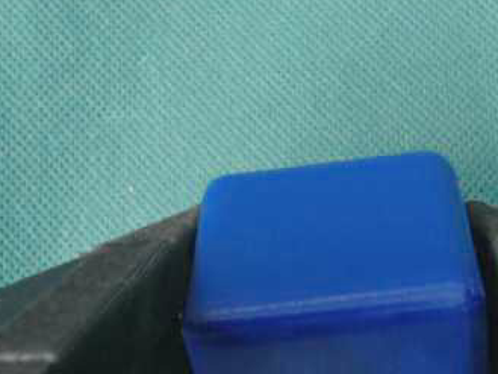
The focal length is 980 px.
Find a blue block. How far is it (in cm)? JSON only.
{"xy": [338, 330], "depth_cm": 13.0}
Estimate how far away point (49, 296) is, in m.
0.107
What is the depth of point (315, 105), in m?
0.192
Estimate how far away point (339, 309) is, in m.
0.129
